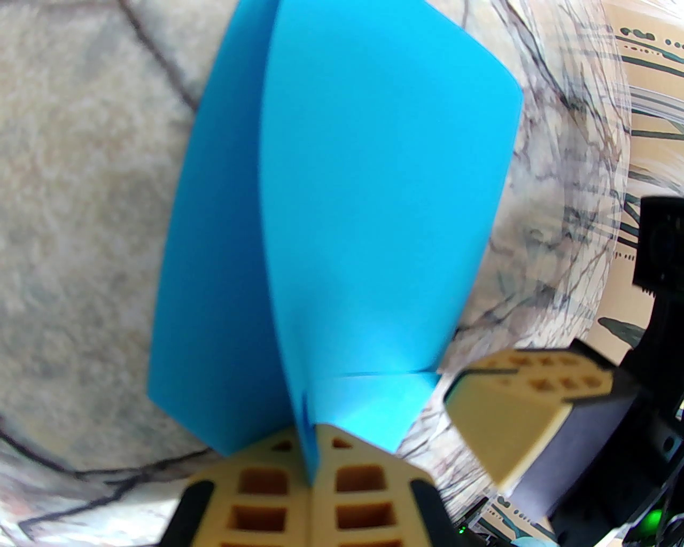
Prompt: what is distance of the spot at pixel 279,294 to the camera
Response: About 7.3 centimetres

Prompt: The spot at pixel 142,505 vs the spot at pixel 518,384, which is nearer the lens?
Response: The spot at pixel 142,505

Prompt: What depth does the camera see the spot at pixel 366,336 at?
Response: About 9.1 centimetres

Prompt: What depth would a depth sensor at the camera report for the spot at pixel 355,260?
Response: About 8.1 centimetres

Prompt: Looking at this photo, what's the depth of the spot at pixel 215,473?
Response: About 6.3 centimetres

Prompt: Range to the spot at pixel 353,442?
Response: About 7.6 centimetres

